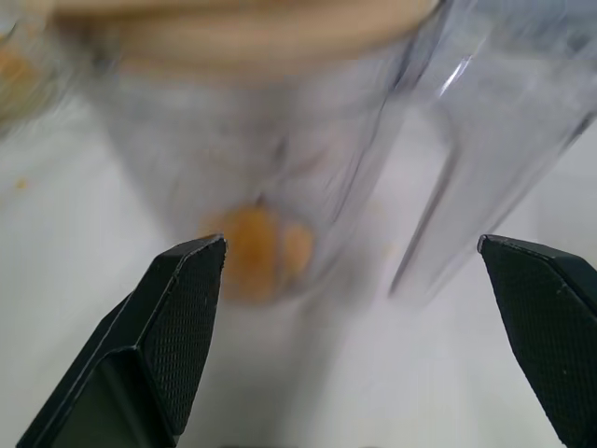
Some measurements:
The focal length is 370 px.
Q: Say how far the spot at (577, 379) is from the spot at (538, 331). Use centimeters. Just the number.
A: 1.1
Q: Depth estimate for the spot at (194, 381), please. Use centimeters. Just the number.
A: 7.7
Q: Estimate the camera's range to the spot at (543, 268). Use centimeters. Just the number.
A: 7.5
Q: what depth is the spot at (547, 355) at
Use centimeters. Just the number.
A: 7.3
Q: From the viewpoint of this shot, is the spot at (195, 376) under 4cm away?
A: no
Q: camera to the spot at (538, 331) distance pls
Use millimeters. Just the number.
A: 76
